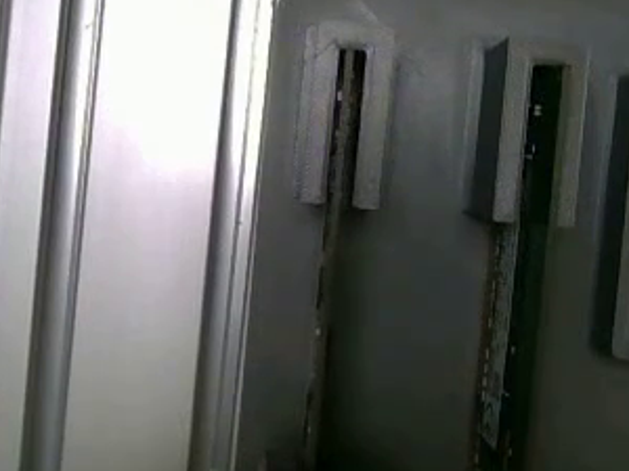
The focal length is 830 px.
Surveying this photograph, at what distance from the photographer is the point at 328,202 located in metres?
0.162

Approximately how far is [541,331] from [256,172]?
0.228 feet

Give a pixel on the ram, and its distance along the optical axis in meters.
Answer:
(323,327), 0.175 meters

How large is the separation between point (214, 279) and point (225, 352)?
17 mm

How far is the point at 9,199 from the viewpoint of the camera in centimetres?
18.4

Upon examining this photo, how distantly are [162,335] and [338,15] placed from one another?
8.1 cm

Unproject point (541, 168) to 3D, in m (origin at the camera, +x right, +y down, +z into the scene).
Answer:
(0.042, -0.013, 0.158)

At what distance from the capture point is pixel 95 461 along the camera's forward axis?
7.41 inches

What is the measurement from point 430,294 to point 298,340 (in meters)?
0.030

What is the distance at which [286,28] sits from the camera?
0.177 meters

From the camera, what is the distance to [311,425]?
178mm

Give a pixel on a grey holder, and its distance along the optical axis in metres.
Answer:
[414, 350], 0.182 metres

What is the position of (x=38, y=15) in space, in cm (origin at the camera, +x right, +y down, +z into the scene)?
(-6.3, -5.0, 18.0)

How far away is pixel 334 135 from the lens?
0.160 meters

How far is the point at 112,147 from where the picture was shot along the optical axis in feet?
0.599

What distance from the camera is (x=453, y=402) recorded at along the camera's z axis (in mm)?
182
